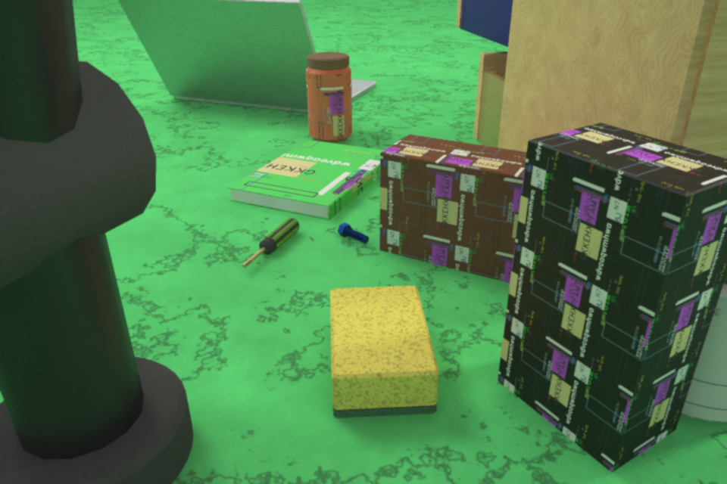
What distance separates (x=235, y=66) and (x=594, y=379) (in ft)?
2.681

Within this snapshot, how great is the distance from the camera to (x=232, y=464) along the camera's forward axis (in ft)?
1.125

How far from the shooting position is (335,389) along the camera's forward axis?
1.191ft

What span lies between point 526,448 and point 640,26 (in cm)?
31.3

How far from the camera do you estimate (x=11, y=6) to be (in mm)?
206

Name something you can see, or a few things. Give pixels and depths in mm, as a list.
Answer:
- box [613,284]: 300 mm
- laptop [230,51]: 949 mm

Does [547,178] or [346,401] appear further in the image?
[346,401]

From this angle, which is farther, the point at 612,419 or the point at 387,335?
the point at 387,335

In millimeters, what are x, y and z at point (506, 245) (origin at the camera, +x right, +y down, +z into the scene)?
(122, 3, 503)

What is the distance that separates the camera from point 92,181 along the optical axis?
25.4 centimetres

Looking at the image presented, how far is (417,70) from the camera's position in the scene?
51.48 inches

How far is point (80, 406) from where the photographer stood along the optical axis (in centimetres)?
29.3

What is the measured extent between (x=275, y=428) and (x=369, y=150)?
48.1 centimetres

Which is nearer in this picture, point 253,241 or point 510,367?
point 510,367

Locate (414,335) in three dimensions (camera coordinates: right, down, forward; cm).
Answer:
(3.4, 6.3, 39.4)

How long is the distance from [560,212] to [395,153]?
0.745 feet

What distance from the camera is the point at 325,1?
263.6 centimetres

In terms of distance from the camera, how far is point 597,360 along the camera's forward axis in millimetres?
322
